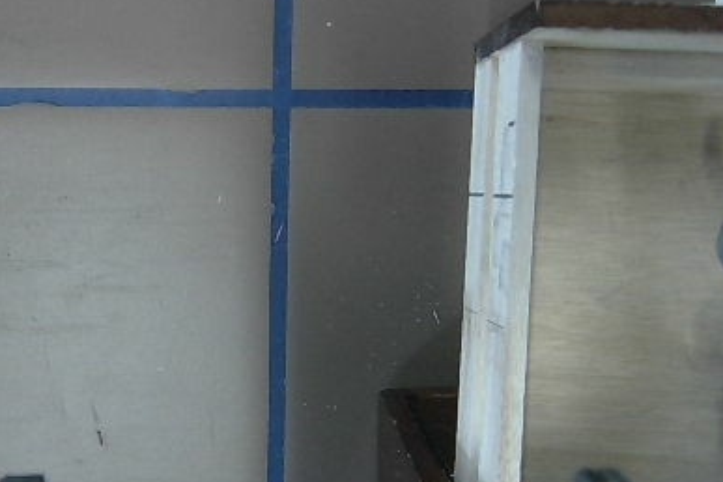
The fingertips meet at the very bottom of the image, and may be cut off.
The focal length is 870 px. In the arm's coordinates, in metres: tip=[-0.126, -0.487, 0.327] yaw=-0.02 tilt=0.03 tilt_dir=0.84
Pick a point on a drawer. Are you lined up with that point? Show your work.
Drawer: pixel (505, 290)
Spot straight below the gripper: (269, 230)
Gap right in the picture ≈ 0.084 m
Gap up in the picture ≈ -0.001 m
Picture right, in the arm's axes = (cos(yaw), sin(yaw)) = (cos(-0.02), sin(-0.02)) = (1.000, -0.020)
Picture up, in the arm's axes = (-sin(yaw), cos(yaw)) = (0.020, 1.000)
Move = gap right * picture right + gap up * picture up = 0.084 * (1.000, -0.020) + (-0.001) * (0.020, 1.000) = (0.084, -0.003) m
Goal = tip + move = (-0.126, -0.487) + (0.084, -0.003) = (-0.042, -0.490) m
Length of the move = sqrt(0.084^2 + (-0.003)^2) = 0.084 m
Lined up (within 0.02 m)? 0.084 >= 0.02, so no
